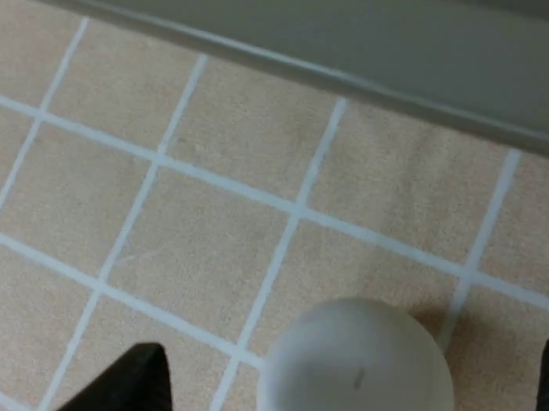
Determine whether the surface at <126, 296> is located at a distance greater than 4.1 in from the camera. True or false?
true
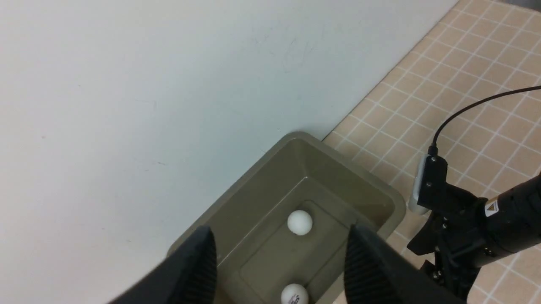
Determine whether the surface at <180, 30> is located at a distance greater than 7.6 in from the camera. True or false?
true
